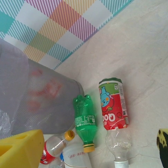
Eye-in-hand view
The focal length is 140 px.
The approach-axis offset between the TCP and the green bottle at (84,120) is 0.228 metres.
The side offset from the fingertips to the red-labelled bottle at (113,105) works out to 0.034 metres right.
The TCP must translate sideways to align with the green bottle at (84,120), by 0.039 metres left.
